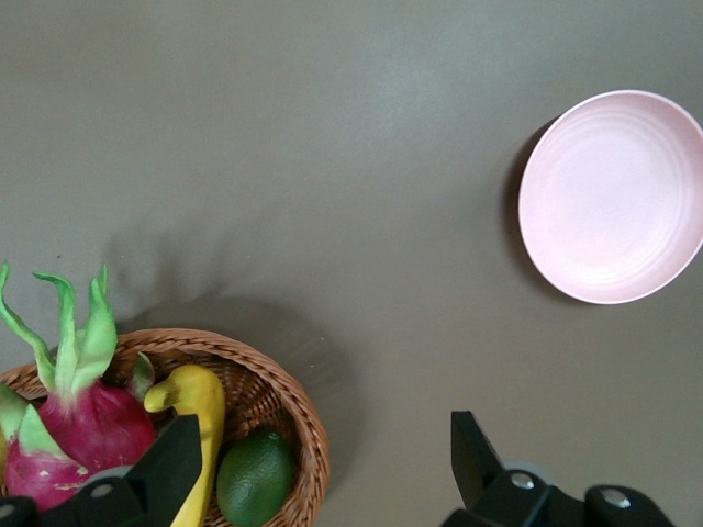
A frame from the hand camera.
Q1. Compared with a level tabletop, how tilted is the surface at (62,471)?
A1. ~17 deg

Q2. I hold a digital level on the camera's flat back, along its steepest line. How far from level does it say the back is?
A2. ~10 deg

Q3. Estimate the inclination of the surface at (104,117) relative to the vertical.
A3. ~90 deg

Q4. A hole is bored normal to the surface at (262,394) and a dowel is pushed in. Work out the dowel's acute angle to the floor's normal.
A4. ~8 deg

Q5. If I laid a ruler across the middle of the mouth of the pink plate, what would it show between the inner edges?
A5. ~19 centimetres

